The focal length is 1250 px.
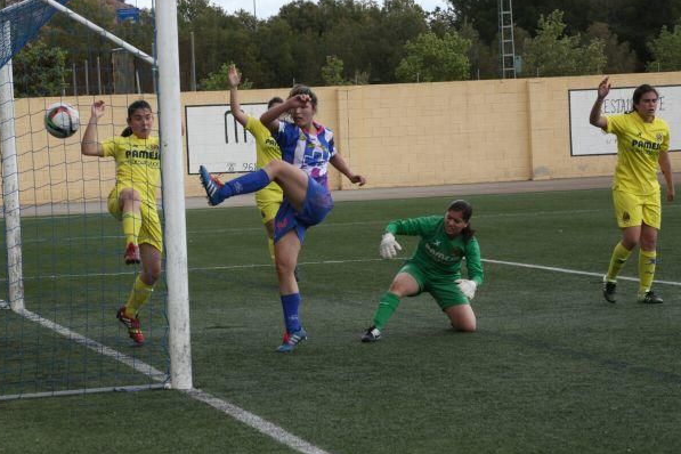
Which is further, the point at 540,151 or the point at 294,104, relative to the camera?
the point at 540,151

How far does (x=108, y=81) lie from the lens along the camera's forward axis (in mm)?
9705

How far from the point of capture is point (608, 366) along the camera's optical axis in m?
8.10

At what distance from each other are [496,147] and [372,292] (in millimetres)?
25503

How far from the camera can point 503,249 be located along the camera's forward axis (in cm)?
1691

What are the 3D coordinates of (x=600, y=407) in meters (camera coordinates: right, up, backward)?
(1.42, -0.99, -6.88)

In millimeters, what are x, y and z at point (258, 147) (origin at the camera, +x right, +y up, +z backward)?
(-903, 871, -13744)

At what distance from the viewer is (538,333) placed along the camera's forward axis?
9.61m

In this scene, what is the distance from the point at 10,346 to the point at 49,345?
30cm

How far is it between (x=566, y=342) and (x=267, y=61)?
70801 millimetres

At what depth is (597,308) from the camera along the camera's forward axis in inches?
433

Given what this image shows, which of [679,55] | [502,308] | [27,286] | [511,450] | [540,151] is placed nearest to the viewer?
[511,450]

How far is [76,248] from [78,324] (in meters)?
9.46

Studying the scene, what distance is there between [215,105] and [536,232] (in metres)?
17.1

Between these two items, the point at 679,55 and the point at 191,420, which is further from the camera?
the point at 679,55

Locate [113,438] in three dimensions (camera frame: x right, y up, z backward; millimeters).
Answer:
(-1162, -1084, -6368)

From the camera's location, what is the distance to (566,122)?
1496 inches

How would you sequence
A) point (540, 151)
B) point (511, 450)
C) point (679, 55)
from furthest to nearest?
point (679, 55), point (540, 151), point (511, 450)

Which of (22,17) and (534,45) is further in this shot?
(534,45)

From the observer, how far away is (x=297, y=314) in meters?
9.15

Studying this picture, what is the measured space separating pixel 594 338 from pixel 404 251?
830 cm

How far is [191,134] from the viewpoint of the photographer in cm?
3453

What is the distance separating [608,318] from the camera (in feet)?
33.9
